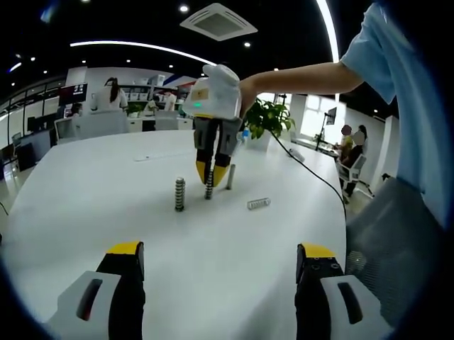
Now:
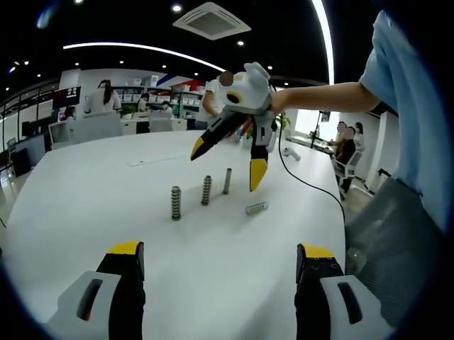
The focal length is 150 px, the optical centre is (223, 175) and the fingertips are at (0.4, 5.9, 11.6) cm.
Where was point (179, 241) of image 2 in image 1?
[181, 233]
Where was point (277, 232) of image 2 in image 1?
[277, 228]
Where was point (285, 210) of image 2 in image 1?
[286, 206]
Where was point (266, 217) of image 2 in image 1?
[268, 213]
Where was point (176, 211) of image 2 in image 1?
[179, 202]
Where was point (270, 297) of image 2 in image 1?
[270, 295]
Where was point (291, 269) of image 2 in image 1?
[291, 268]
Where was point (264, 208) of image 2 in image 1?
[266, 204]
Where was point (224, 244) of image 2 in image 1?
[225, 237]
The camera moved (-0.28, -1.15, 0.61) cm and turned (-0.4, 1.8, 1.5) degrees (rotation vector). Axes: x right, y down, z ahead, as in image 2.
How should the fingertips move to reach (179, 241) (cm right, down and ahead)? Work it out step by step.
In image 1: (181, 233)
Lens distortion: small
Without the rotation = (181, 233) rotated by (0.4, -1.8, -1.5) degrees = (178, 233)
Parallax in y = 233 − 241 = -8 px, too small to triangulate
Depth by eye ≈ 19.1 cm
Right of the camera ≈ -6.2 cm
Down from the camera ≈ 9.4 cm
Offset = (right, down, depth) − fingertips = (-6.2, 9.4, 19.1) − (0.4, 5.9, 11.6) = (-6.6, 3.5, 7.5) cm
Between the fingers? no
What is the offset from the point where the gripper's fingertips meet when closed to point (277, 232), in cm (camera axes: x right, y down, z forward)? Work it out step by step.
In image 1: (277, 228)
Lens distortion: small
Without the rotation = (277, 228) rotated by (0.4, -1.8, -1.5) degrees = (273, 225)
Parallax in y = 225 − 232 = -7 px, too small to triangulate
Depth by eye ≈ 23.6 cm
Right of the camera ≈ 9.3 cm
Down from the camera ≈ 9.9 cm
Offset = (right, down, depth) − fingertips = (9.3, 9.9, 23.6) − (0.4, 5.9, 11.6) = (8.9, 4.0, 12.0) cm
Between the fingers? no
